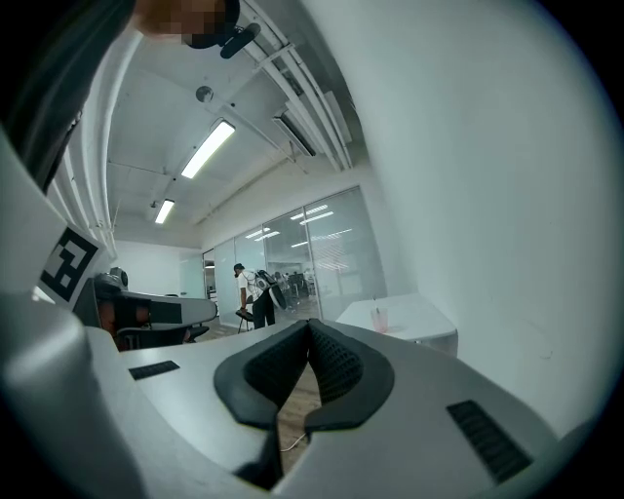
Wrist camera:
[request] Is the distance from the camera to point (x=227, y=219) smaller than the distance from the camera to point (x=345, y=190)?
[reply] no
[request] is point (x=398, y=284) closer than 0.8 m to the camera
[reply] no
[request] Measure the straight-line distance from point (x=227, y=219) to point (x=176, y=293). A rough figure will do. Reply in plain English.
[reply] approx 2.8 m
[request] Give me the direct distance from point (x=332, y=290) to point (x=270, y=273). A rough figure will do. Reply in plain English.
[reply] My estimate is 1.4 m.
[request] How much more remote from the camera is point (x=176, y=293) than point (x=332, y=290)? A rough figure will do. Reply in plain English.
[reply] Roughly 1.2 m.
